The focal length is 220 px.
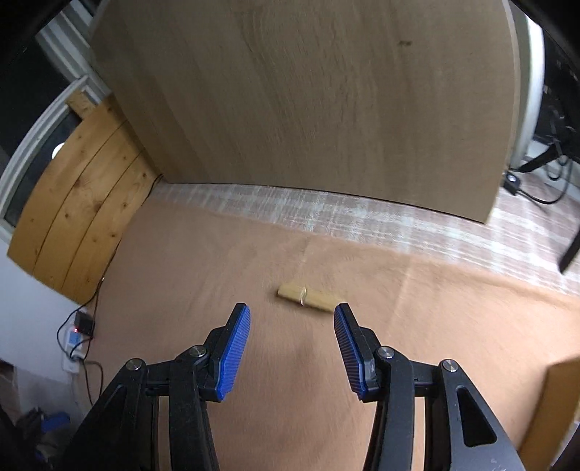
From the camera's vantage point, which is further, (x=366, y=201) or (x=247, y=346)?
(x=366, y=201)

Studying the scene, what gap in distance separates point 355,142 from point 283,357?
17.6 centimetres

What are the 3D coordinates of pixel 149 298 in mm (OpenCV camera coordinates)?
(-176, 59, 234)

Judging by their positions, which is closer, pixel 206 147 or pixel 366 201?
pixel 366 201

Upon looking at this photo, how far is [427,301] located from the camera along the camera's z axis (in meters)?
0.125

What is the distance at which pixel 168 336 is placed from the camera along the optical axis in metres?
0.195

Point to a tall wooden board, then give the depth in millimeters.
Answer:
(308, 98), 147 millimeters

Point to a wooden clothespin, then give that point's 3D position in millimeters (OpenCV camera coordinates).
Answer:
[305,298], at (11, 34, 160)

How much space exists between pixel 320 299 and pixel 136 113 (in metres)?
0.381

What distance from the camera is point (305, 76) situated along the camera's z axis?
132 mm

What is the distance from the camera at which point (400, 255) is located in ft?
0.484

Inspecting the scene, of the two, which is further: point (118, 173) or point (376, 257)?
point (118, 173)

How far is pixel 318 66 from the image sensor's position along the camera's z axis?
120mm

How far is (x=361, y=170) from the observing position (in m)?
0.183

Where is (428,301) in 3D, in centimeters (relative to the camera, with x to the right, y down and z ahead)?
(9.1, 3.3, 12.5)

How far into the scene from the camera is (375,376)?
0.066m

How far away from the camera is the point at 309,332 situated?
0.148 metres

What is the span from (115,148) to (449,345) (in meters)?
0.650

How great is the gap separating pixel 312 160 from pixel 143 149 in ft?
1.188
